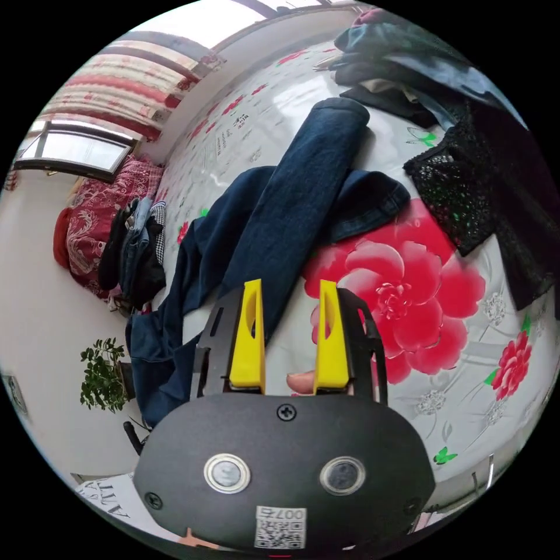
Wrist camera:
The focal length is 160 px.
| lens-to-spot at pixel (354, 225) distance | 6.8 in |
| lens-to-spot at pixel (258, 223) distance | 8.1 in |
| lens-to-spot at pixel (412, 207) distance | 5.4 in |
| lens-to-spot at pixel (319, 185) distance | 6.7 in |
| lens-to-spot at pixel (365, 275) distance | 6.6 in |
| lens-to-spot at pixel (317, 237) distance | 7.7 in |
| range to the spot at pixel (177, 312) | 15.1 in |
